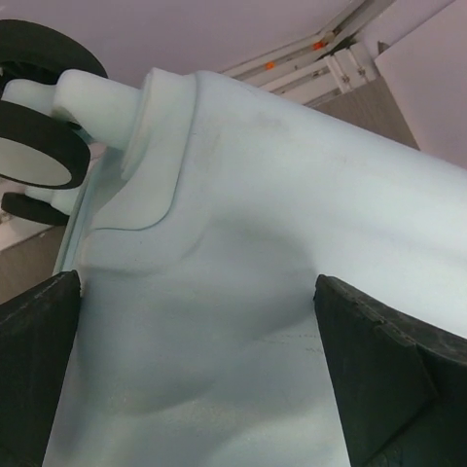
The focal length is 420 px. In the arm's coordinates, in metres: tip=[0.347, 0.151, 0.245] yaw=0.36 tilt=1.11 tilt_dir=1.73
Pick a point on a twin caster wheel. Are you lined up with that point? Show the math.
Twin caster wheel: pixel (11, 140)
Where the gripper would land if it went straight down: (195, 286)
Offset right in the image ≈ -0.065 m
Offset up in the image ≈ 0.049 m
Image right, in the arm's axes = (cos(yaw), sin(yaw)) = (cos(0.36), sin(0.36)) = (0.936, 0.352)
Image up, in the arm's axes = (-sin(yaw), cos(yaw)) = (-0.352, 0.936)
Move = offset right · image right + offset up · image up = -0.065 · (0.936, 0.352) + 0.049 · (-0.352, 0.936) = (-0.078, 0.023) m
New position = tip + move = (0.347, 0.151) + (-0.078, 0.023) = (0.269, 0.174) m
Distance to move = √((-0.078)² + 0.023²) = 0.081 m
Lined up (within 0.02 m)? 0.081 ≥ 0.02, so no
